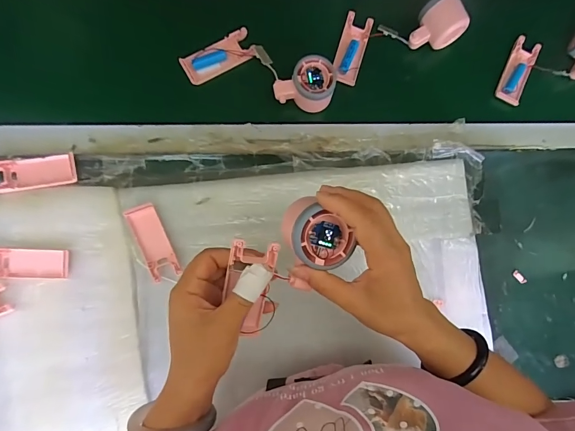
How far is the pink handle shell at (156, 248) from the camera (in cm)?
48.6
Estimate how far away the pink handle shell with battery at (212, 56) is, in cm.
50.7
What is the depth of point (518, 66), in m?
0.552
